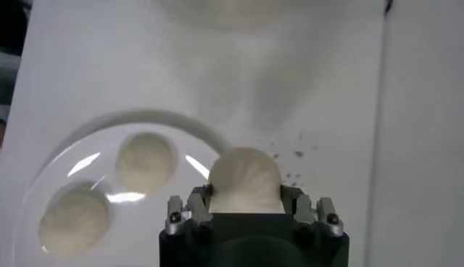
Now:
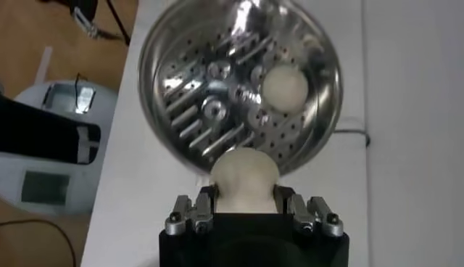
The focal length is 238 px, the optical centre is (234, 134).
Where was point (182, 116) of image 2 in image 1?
out of view
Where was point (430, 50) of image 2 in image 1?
out of view
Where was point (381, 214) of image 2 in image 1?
[395, 89]
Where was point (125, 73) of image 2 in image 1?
out of view
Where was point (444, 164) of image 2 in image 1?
out of view
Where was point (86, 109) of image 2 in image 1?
out of view
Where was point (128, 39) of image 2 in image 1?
out of view
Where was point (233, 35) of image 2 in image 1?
out of view
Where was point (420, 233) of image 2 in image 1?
[447, 92]
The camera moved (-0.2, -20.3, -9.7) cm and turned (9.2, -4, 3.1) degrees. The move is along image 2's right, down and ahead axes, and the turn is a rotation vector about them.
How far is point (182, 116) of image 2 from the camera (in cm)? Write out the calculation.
Same point in image 1: out of view, so can't triangulate
Depth by eye ≈ 38.8 cm
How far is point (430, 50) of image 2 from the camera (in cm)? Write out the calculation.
Same point in image 1: out of view, so can't triangulate
Depth by eye ≈ 48.2 cm
